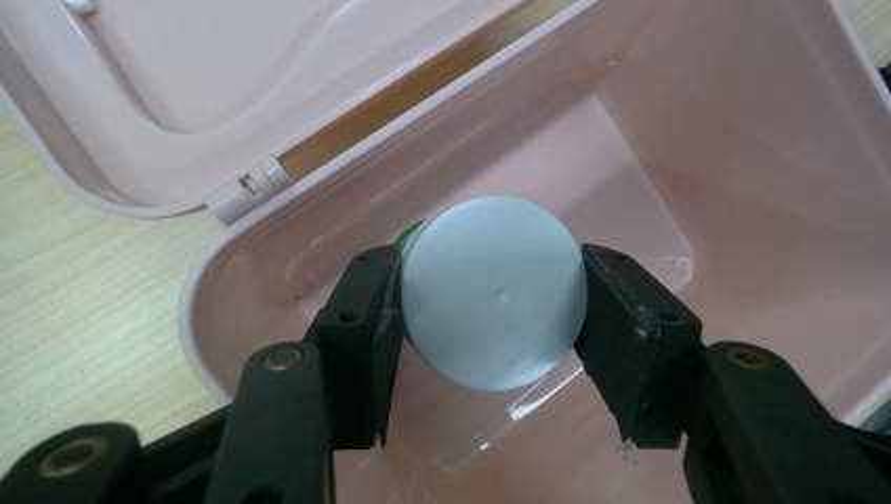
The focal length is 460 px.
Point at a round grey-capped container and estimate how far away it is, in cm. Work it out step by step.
Location: (494, 305)
Endpoints: (494, 196), (494, 389)
Span in the image = 389 − 196 = 193 px
Real span ≈ 4.0 cm
Depth = focal length × real span / span in the image = 460 × 4.0 / 193 = 9.5 cm
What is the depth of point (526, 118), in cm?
25.4
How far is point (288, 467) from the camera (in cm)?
5.0
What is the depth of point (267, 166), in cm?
10.8
